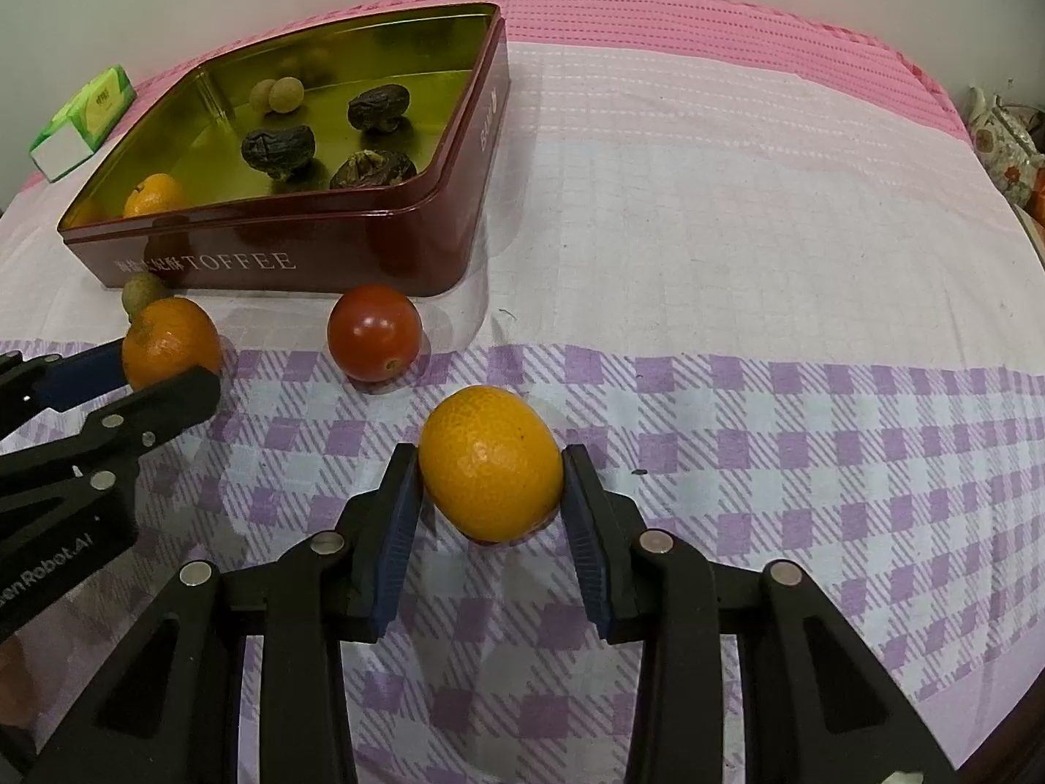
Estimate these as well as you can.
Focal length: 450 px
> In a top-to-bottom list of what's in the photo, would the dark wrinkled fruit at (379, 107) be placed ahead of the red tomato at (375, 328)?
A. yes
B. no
A
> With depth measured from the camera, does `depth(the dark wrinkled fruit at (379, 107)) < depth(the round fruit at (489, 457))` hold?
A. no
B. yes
A
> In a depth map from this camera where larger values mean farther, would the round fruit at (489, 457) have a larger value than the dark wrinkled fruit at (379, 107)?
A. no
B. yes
A
